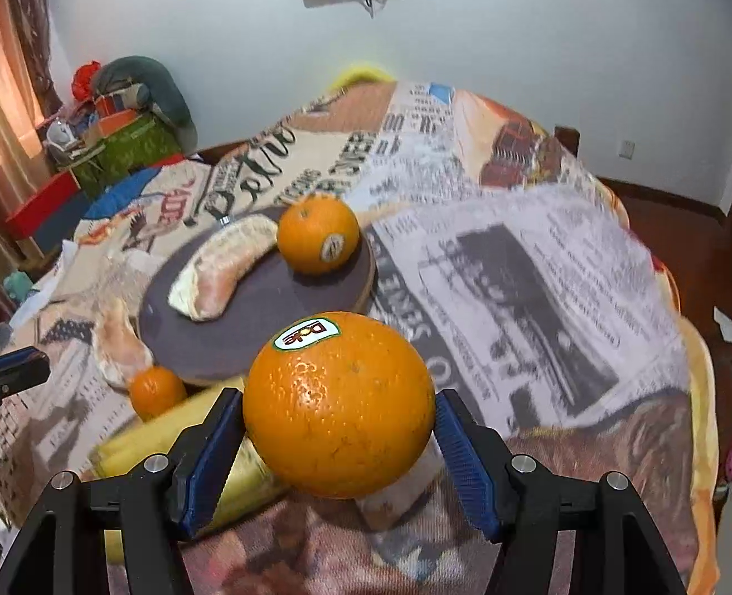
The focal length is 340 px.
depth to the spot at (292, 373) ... 100 mm
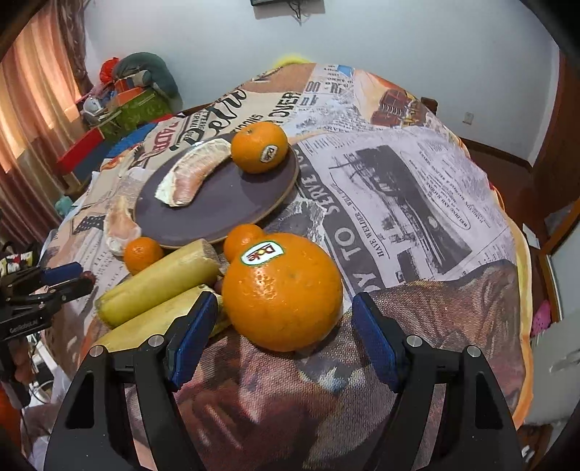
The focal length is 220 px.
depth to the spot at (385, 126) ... 301 mm
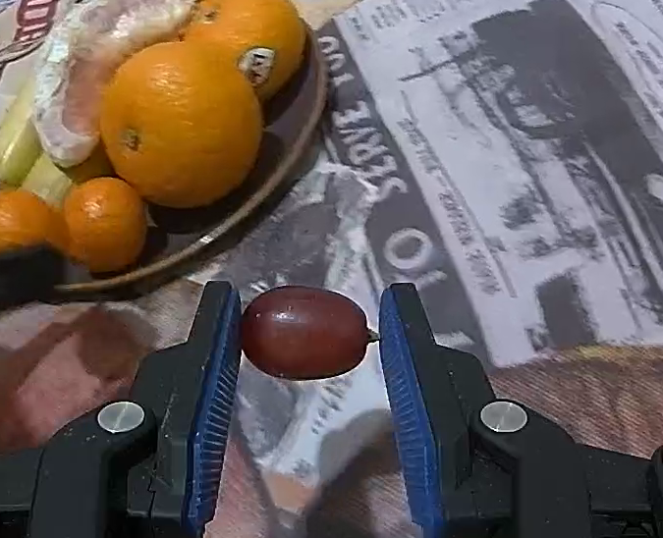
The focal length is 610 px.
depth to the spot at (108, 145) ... 225 mm
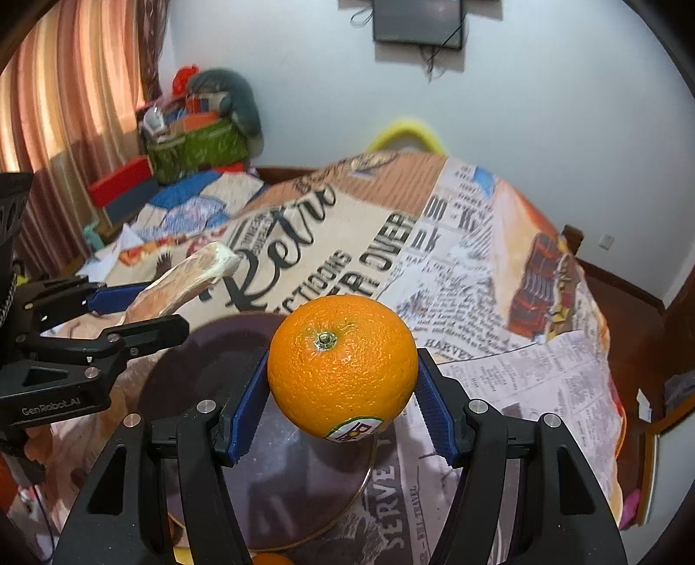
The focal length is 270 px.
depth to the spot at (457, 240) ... 355 mm
